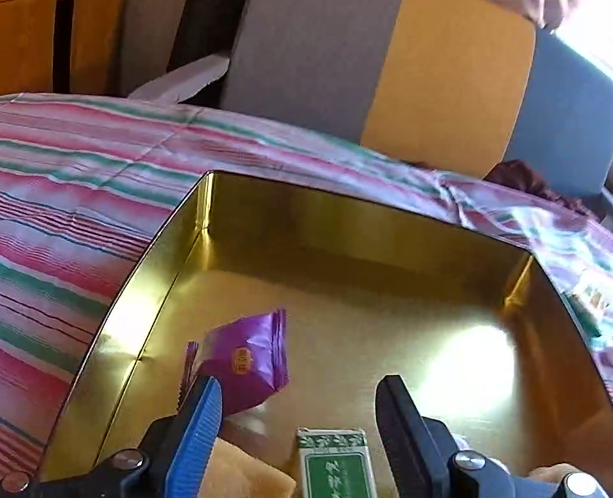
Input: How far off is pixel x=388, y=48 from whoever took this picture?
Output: Approximately 87.8 centimeters.
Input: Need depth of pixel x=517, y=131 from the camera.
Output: I'd estimate 91.3 centimeters.
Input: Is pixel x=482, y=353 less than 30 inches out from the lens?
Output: yes
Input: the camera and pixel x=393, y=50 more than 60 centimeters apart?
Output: yes
